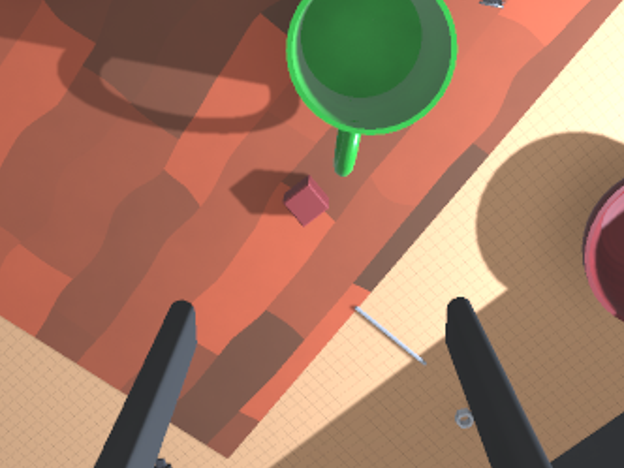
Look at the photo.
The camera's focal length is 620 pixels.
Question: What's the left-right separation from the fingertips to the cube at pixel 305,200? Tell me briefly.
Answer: For the cube at pixel 305,200: 1.0 cm to the left.

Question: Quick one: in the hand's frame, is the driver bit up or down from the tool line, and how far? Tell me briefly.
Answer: Around 19.5 cm down, I think.

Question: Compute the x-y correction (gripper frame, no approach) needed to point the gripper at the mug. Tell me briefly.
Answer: Slide 3.5 cm to the right and 2.0 cm up.

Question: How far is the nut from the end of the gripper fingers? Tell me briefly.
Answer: 43.8 cm away.

